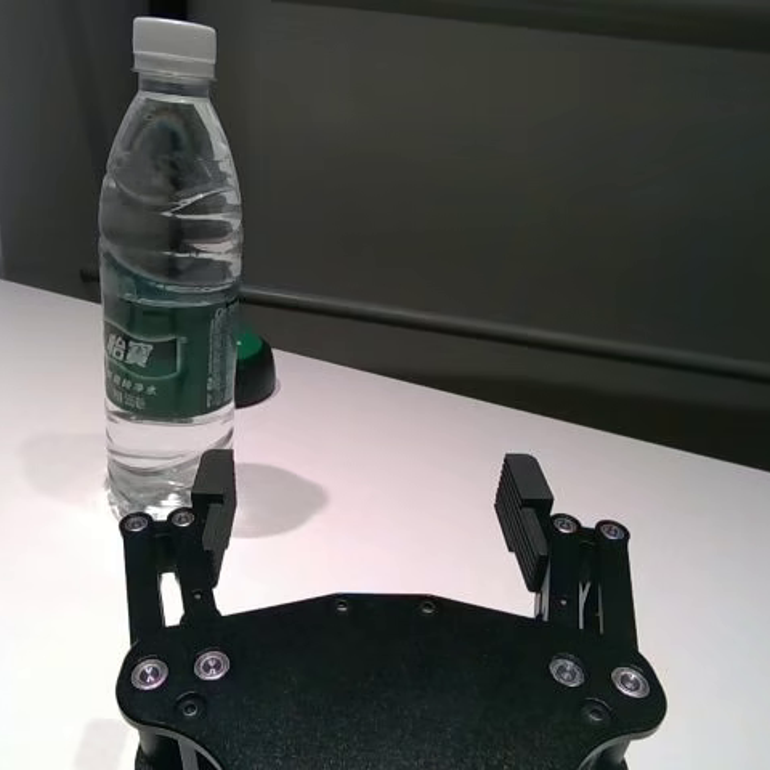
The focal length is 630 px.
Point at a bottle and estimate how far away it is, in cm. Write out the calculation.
Pixel: (170, 241)
Endpoints: (100, 267), (239, 267)
Apparent size = 239 - 100 = 139 px
True size ≈ 5.9 cm
Distance from the camera = focal length * true size / apparent size = 630 * 5.9 / 139 = 26.7 cm
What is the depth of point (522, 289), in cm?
90.7
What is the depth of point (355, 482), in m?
0.371
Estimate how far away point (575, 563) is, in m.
0.139
